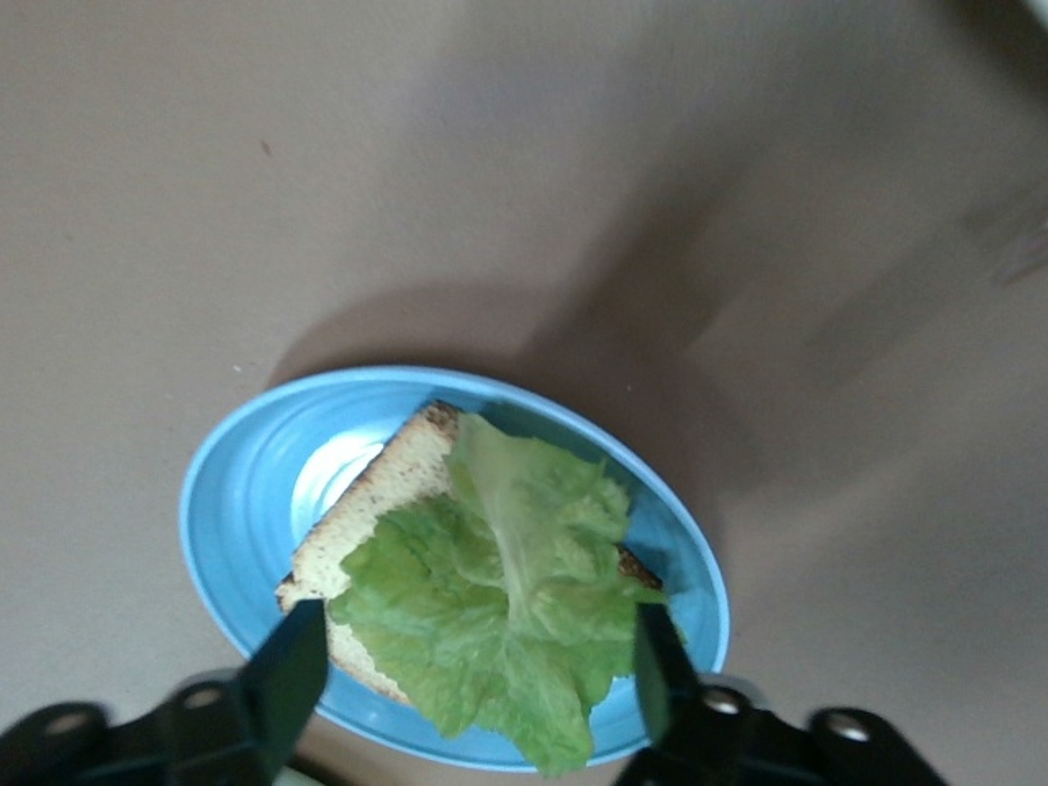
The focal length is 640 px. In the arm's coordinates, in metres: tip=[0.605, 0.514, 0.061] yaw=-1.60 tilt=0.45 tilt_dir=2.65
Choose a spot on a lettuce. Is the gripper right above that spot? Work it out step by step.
Lettuce: pixel (510, 591)
Spot straight below the gripper: (508, 555)
Gap right in the picture ~ 0.000 m
Gap up in the picture ~ -0.018 m
Picture right, in the arm's axes = (cos(yaw), sin(yaw)) = (cos(-1.60), sin(-1.60)) = (-0.029, -1.000)
Picture up, in the arm's axes = (-sin(yaw), cos(yaw)) = (1.000, -0.029)
Move = gap right * picture right + gap up * picture up = 0.000 * (-0.029, -1.000) + (-0.018) * (1.000, -0.029) = (-0.018, 0.001) m
New position = tip + move = (0.605, 0.514) + (-0.018, 0.001) = (0.587, 0.515) m
Length of the move = sqrt((-0.018)**2 + 0.001**2) = 0.018 m
Lined up (within 0.02 m)? 0.018 < 0.02, so yes
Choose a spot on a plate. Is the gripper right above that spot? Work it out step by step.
Plate: pixel (231, 493)
Spot straight below the gripper: (508, 555)
Gap right in the picture ~ -0.109 m
Gap up in the picture ~ -0.010 m (measured in the arm's xy plane; from this camera angle, the point appears above the landing spot)
Picture right, in the arm's axes = (cos(yaw), sin(yaw)) = (cos(-1.60), sin(-1.60)) = (-0.029, -1.000)
Picture up, in the arm's axes = (-sin(yaw), cos(yaw)) = (1.000, -0.029)
Move = gap right * picture right + gap up * picture up = -0.109 * (-0.029, -1.000) + (-0.010) * (1.000, -0.029) = (-0.007, 0.109) m
New position = tip + move = (0.605, 0.514) + (-0.007, 0.109) = (0.598, 0.623) m
Length of the move = sqrt((-0.007)**2 + 0.109**2) = 0.109 m
Lined up (within 0.02 m)? 0.109 >= 0.02, so no
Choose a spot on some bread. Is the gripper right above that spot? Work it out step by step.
Bread: pixel (385, 500)
Spot straight below the gripper: (508, 555)
Gap right in the picture ~ -0.048 m
Gap up in the picture ~ -0.004 m
Picture right, in the arm's axes = (cos(yaw), sin(yaw)) = (cos(-1.60), sin(-1.60)) = (-0.029, -1.000)
Picture up, in the arm's axes = (-sin(yaw), cos(yaw)) = (1.000, -0.029)
Move = gap right * picture right + gap up * picture up = -0.048 * (-0.029, -1.000) + (-0.004) * (1.000, -0.029) = (-0.003, 0.048) m
New position = tip + move = (0.605, 0.514) + (-0.003, 0.048) = (0.602, 0.562) m
Length of the move = sqrt((-0.003)**2 + 0.048**2) = 0.048 m
Lined up (within 0.02 m)? 0.048 >= 0.02, so no
